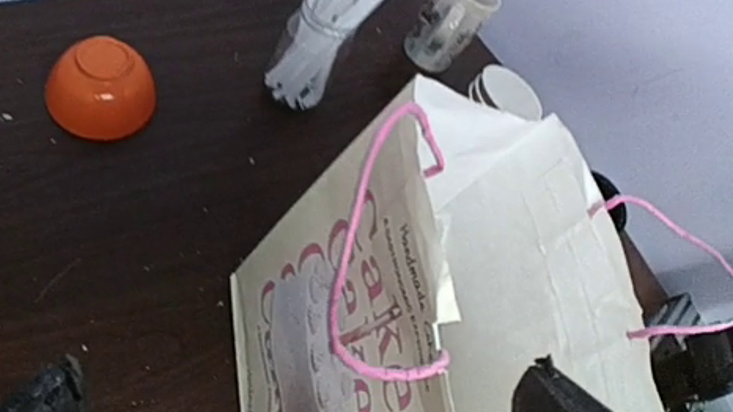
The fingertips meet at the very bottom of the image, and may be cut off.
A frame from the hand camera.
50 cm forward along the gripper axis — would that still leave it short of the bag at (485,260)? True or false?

False.

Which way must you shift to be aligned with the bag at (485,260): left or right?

Right.

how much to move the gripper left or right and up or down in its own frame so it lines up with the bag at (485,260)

11.9 cm to the right and 12.4 cm down.

